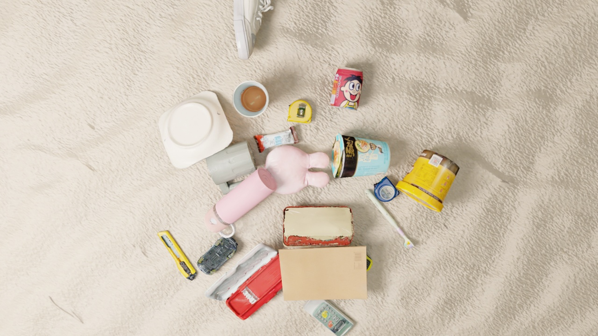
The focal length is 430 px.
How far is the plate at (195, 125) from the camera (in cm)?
99.4
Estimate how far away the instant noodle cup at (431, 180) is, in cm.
101.8
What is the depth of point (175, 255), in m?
1.08
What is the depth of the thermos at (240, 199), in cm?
102.2
